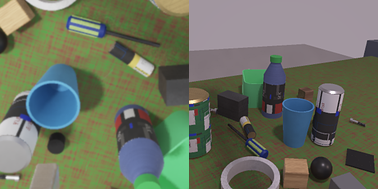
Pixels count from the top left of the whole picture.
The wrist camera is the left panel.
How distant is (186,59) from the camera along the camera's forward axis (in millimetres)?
465

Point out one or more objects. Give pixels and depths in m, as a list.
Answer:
- screwdriver (98, 29): 0.424 m
- battery (131, 59): 0.443 m
- bottle (139, 151): 0.390 m
- cup (55, 98): 0.464 m
- block (186, 84): 0.420 m

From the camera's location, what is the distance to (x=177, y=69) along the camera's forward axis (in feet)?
1.474

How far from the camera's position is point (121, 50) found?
0.439m

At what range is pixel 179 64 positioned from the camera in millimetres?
467

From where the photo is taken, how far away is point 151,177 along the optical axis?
0.362m

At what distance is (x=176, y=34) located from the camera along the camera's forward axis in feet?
1.469
